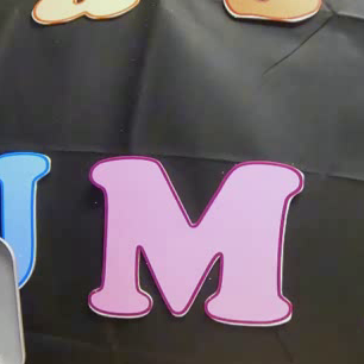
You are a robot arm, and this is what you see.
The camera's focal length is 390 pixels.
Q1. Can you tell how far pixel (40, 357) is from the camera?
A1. 0.638m.

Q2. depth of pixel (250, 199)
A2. 0.604m.

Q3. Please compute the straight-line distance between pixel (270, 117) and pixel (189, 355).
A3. 0.495m.

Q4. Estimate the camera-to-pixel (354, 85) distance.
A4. 0.624m.

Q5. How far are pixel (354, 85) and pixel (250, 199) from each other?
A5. 0.314m.

